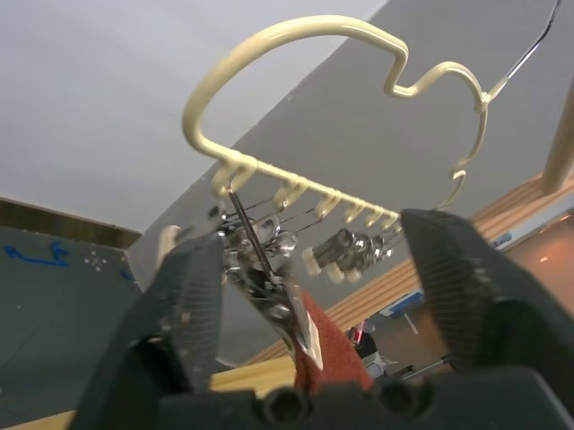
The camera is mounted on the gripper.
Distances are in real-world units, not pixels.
The distance from the spot at pixel (522, 205) to the spot at pixel (524, 279) is 49.5 cm.
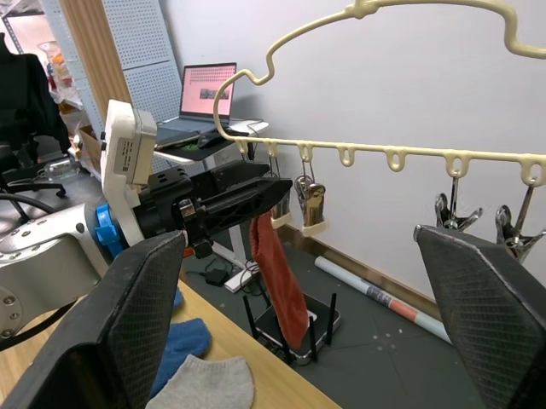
The distance from the spot at pixel (114, 158) to the spot at pixel (147, 151) is 1.8 cm.
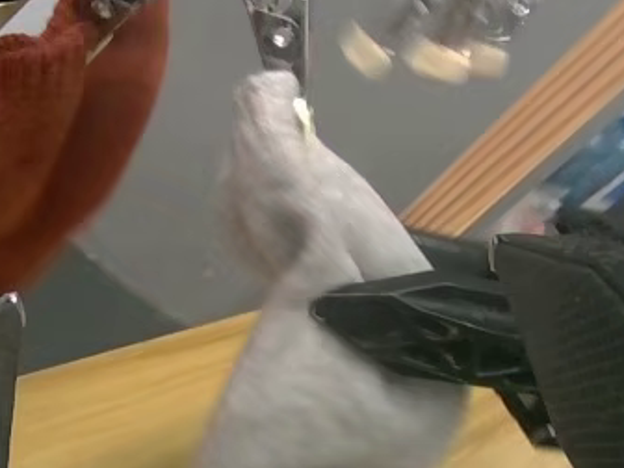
The distance from the spot at pixel (281, 442) to the spot at pixel (415, 366) is 3.3 cm.
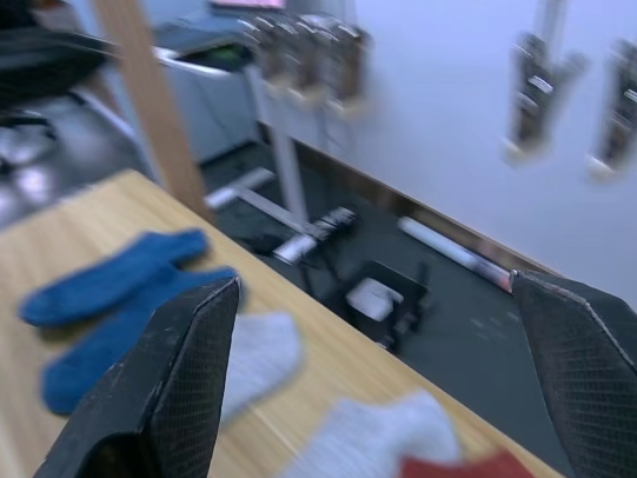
The distance from the spot at pixel (479, 449) to the spot at pixel (266, 460) is 13.7 cm.
